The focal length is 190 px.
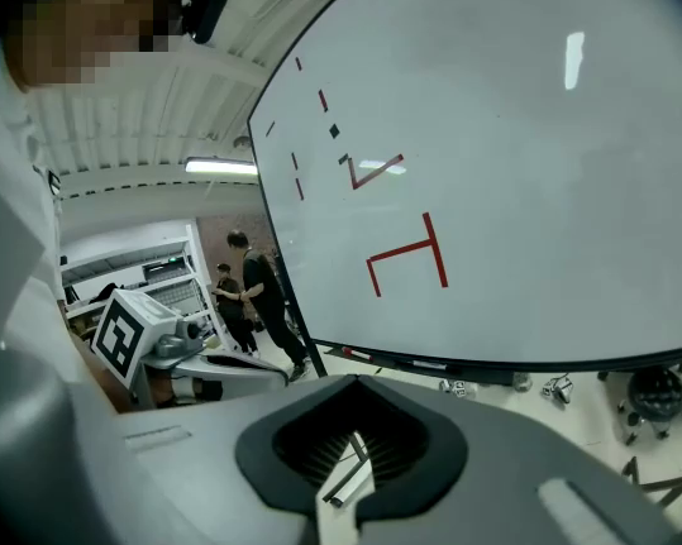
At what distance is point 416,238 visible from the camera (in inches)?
11.73

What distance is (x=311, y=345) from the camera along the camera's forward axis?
2.229 ft

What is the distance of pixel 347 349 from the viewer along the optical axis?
0.490 metres

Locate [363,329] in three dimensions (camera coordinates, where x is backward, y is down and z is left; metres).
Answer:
(-0.450, 0.139, -0.054)

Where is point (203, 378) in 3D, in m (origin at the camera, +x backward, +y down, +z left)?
(-0.135, 0.091, 0.122)

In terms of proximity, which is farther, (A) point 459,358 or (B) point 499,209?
(A) point 459,358

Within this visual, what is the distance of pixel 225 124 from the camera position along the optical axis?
180.7 cm

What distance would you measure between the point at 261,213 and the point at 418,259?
451.5 cm

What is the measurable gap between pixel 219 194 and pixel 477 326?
4.037 m

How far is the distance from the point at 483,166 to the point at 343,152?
0.875ft

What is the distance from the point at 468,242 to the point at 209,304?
238.5 cm

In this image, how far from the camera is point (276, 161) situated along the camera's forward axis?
54.4cm

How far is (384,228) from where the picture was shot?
1.112 feet

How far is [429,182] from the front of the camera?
10.15 inches

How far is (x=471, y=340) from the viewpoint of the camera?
0.265 meters

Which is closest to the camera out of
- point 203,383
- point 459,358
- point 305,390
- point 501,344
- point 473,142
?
point 305,390

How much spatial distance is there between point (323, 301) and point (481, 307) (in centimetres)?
40.2

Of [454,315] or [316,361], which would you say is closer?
[454,315]

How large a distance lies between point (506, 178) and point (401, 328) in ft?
1.031

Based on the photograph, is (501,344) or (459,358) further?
(459,358)

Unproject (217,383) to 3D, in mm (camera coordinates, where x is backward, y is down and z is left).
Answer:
(-138, 95, 110)

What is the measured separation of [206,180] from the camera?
2.633 metres

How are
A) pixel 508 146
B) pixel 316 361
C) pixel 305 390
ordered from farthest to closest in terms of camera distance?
1. pixel 316 361
2. pixel 508 146
3. pixel 305 390
